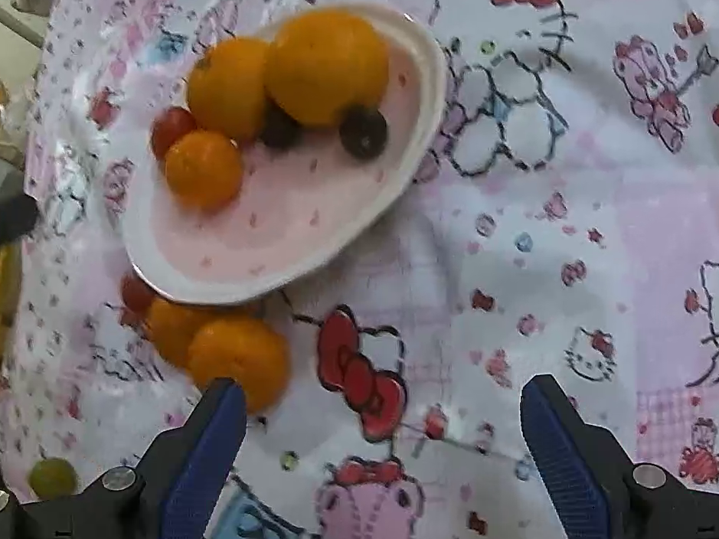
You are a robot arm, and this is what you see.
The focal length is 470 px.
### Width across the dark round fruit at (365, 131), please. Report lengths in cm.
~2.3 cm

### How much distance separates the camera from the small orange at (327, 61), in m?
~0.206 m

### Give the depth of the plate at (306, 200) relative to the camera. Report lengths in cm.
~23.6 cm

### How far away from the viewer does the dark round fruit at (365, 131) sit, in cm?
~21.5 cm

